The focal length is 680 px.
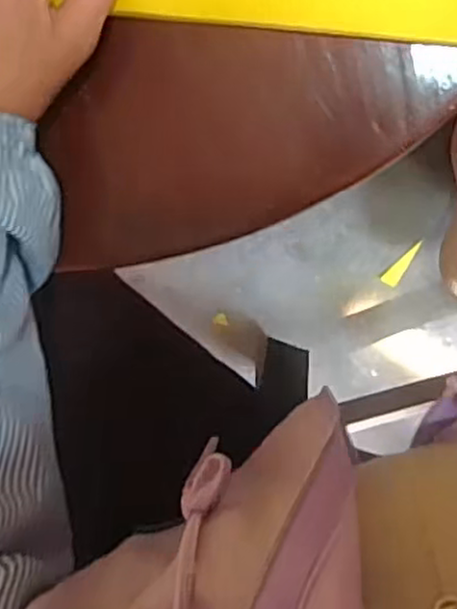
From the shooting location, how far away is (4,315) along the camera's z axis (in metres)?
0.344

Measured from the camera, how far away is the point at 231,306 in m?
0.917

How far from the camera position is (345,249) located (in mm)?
875

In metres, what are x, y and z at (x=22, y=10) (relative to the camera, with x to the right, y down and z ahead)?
(-0.097, -0.139, 0.311)

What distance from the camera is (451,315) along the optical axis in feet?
2.856

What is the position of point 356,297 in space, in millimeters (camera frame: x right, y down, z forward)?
(167, -14, 885)

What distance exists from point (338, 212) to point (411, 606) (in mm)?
658

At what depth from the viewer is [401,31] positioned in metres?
0.336

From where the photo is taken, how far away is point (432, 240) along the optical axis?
84.8cm

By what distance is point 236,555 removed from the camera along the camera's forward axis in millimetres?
276

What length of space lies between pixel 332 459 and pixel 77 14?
0.235m

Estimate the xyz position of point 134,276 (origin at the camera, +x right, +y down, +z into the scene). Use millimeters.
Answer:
(-120, -45, 928)

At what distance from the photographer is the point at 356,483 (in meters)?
0.285

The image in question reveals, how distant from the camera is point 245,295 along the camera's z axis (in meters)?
0.901
